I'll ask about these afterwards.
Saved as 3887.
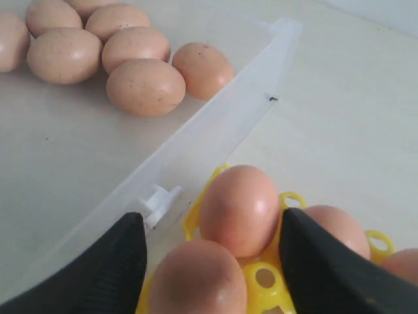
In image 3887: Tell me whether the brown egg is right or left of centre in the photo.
left
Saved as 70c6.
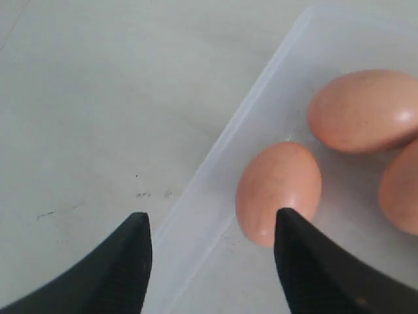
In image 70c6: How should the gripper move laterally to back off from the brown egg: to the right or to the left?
left
